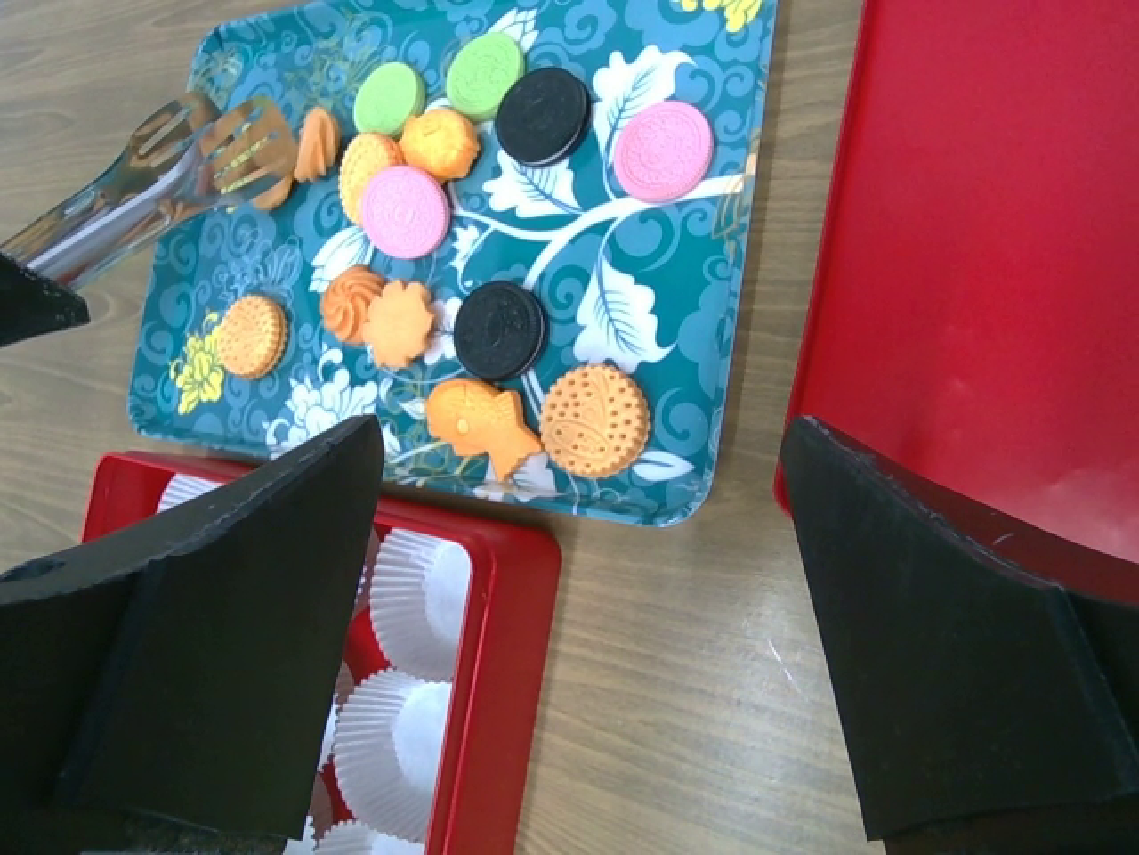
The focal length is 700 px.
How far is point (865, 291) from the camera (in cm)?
26.3
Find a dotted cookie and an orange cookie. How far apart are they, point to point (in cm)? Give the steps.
Dotted cookie: at (255, 325), depth ≈ 38.8 cm
Orange cookie: at (595, 410), depth ≈ 29.0 cm
Gap across the image ≈ 19.5 cm
Depth gap = 38.8 - 29.0 = 9.8 cm
Distance = √(gap across the image² + depth gap²) = √(19.5² + 9.8²) = 21.8 cm
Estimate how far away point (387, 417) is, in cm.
35.4
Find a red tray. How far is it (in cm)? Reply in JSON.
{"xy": [970, 342], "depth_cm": 24.6}
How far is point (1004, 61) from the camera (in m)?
0.251
